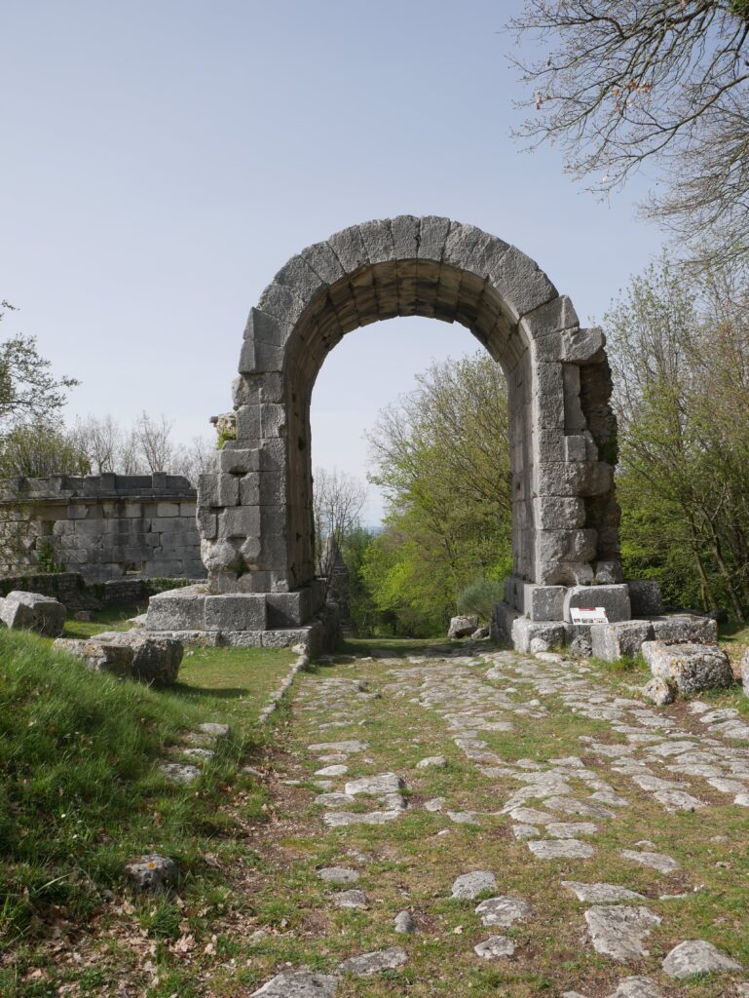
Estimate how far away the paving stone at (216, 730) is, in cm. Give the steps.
Opposite edges: (199, 729), (230, 730)
True size ≈ 21.8 cm
Size in pixels = sqrt((230 - 199)^2 + (730 - 729)^2) = 31 px
Focal length ≈ 780 px
Depth = focal length * true size / size in pixels = 780 * 21.8 / 31 = 548.5 cm
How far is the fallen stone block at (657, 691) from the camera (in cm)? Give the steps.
Opposite edges: (642, 691), (675, 691)
True size ≈ 28.4 cm
Size in pixels = 675 - 642 = 33 px
Depth = focal length * true size / size in pixels = 780 * 28.4 / 33 = 671.3 cm
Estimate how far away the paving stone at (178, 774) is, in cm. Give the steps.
Opposite edges: (160, 769), (200, 774)
True size ≈ 22.7 cm
Size in pixels = sqrt((200 - 160)^2 + (774 - 769)^2) = 40 px
Depth = focal length * true size / size in pixels = 780 * 22.7 / 40 = 442.6 cm
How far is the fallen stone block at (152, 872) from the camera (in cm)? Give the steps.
Opposite edges: (125, 872), (178, 872)
True size ≈ 21.6 cm
Size in pixels = 178 - 125 = 53 px
Depth = focal length * true size / size in pixels = 780 * 21.6 / 53 = 317.9 cm
